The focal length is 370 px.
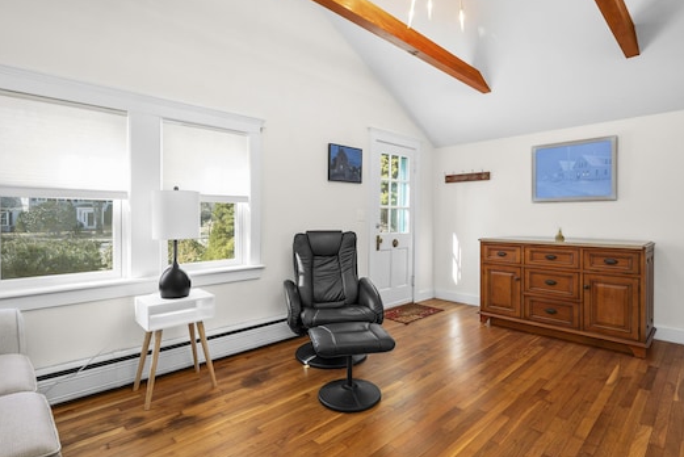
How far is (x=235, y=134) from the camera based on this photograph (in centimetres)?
325

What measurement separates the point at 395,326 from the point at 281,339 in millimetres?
1223

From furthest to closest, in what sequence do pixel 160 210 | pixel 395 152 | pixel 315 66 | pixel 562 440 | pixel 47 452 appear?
pixel 395 152 → pixel 315 66 → pixel 160 210 → pixel 562 440 → pixel 47 452

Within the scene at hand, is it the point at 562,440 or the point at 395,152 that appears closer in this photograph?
the point at 562,440

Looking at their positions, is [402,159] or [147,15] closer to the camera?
[147,15]

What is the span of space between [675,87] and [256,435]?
4220mm

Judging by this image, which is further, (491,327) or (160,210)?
(491,327)

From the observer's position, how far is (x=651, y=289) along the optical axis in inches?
134

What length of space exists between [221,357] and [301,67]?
2760 millimetres

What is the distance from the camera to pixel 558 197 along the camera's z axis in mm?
4042

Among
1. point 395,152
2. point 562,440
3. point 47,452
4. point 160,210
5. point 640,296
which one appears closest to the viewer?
point 47,452

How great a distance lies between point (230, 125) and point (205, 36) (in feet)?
2.33

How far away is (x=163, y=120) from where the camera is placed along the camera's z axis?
2.82 meters

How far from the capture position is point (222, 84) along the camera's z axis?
311 cm

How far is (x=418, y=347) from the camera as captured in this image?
3.37 m

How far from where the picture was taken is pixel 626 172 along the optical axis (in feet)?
11.8

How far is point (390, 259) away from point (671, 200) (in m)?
2.83

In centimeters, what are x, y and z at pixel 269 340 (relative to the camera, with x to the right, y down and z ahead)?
(-66, 102, 347)

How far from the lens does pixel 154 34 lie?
2.74 metres

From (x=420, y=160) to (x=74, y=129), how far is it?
12.4 ft

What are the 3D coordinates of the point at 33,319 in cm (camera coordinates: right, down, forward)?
(-190, 56, 238)

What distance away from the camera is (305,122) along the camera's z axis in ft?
12.2

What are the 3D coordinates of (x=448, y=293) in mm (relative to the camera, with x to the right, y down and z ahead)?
(1453, 880, 5082)
